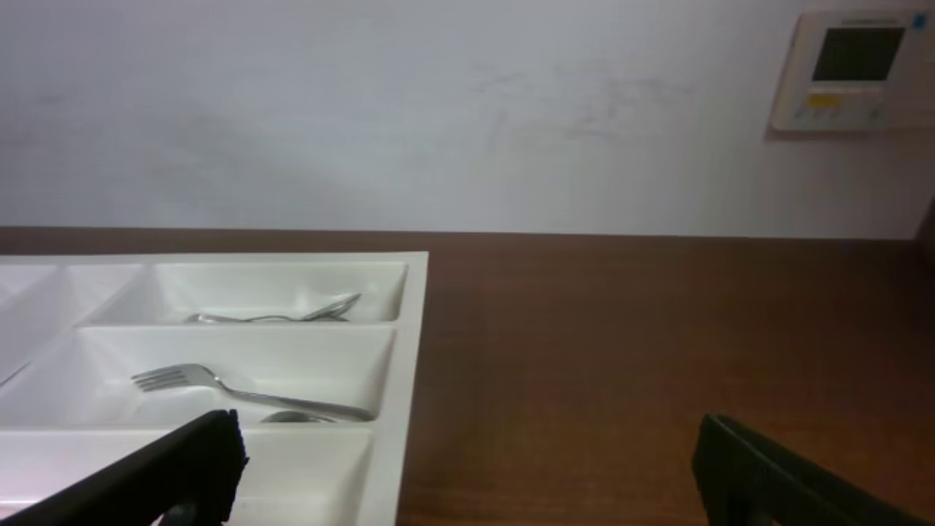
### How far apart are the jaw tips and the fork seen at (183, 374)? A rough figure will do.
35cm

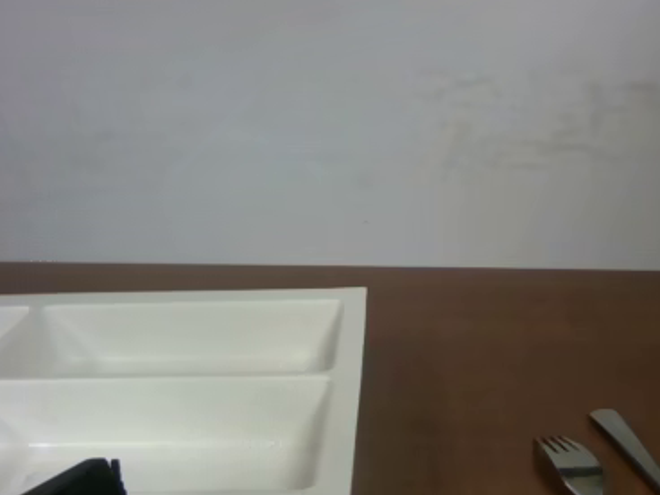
### How far apart are the jaw tips and the fork seen at (574, 463)? A rough figure will do.
30cm

